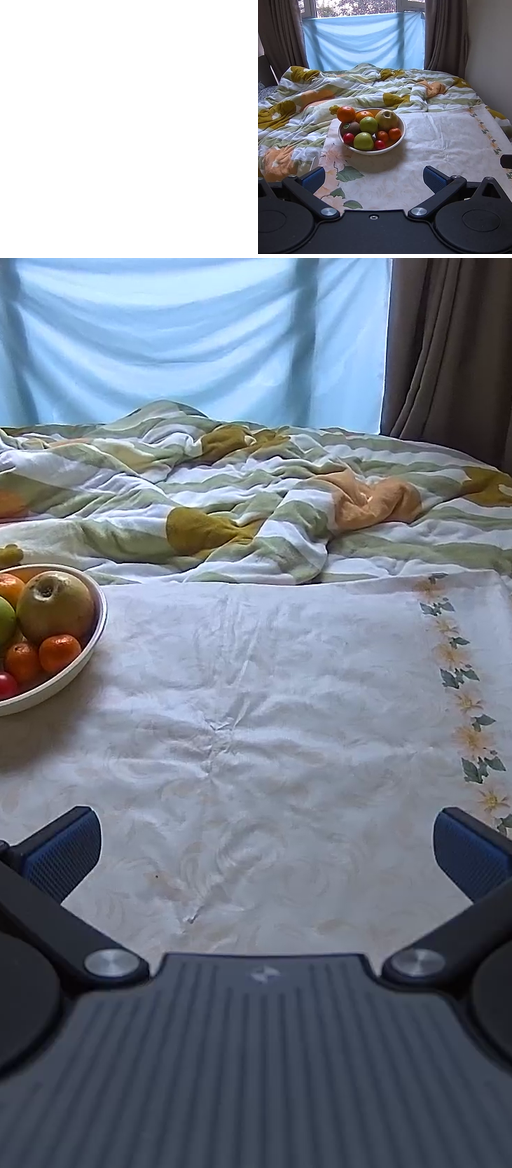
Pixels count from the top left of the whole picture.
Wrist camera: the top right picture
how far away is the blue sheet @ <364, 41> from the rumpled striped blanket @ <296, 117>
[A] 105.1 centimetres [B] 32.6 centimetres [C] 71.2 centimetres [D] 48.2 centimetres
[A]
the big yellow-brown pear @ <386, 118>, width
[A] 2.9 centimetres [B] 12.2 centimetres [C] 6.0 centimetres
[C]
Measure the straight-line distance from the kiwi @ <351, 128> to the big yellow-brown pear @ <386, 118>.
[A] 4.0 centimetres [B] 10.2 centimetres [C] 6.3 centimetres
[B]
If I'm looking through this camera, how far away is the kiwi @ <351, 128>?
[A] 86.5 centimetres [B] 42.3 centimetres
[B]
